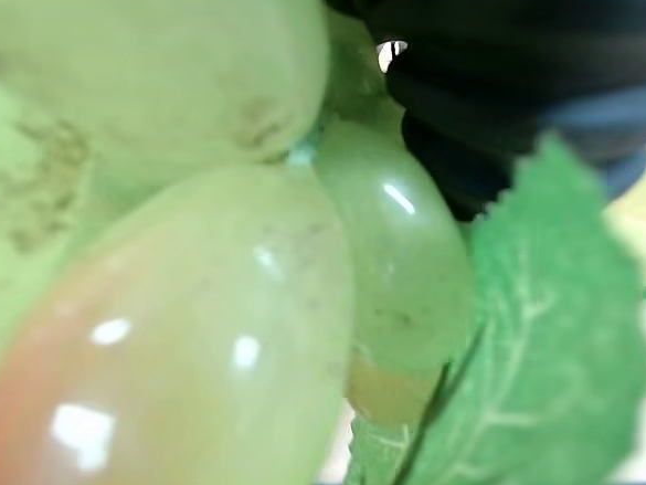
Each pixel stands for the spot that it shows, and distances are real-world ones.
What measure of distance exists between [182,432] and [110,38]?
0.08 meters

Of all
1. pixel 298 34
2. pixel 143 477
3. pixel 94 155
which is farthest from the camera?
pixel 94 155

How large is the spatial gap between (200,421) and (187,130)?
0.07 meters

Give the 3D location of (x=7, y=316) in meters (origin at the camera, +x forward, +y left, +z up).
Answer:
(0.103, 0.093, -0.022)

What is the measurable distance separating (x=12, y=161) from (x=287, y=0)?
9.1cm

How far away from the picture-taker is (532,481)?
0.05m

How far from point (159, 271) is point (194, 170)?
0.123 ft

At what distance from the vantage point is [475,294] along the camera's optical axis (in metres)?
0.07

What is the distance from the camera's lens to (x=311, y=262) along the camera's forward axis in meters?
0.07

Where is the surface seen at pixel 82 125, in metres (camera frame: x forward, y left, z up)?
(0.097, 0.065, 0.031)

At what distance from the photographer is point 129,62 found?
0.263 feet

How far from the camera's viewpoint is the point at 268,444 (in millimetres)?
67

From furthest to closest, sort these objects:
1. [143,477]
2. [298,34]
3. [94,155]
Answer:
[94,155], [298,34], [143,477]

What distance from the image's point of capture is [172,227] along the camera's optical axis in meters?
0.07

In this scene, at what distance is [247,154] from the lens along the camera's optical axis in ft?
0.28

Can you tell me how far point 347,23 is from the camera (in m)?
0.09

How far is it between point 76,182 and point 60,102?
2.2 cm

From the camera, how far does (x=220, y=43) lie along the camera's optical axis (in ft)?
0.24

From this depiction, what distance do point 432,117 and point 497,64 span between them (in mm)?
14

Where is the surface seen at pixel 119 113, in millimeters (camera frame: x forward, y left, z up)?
(90, 51, 32)

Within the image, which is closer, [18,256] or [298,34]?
[298,34]

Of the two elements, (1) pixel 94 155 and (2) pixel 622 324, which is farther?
(1) pixel 94 155
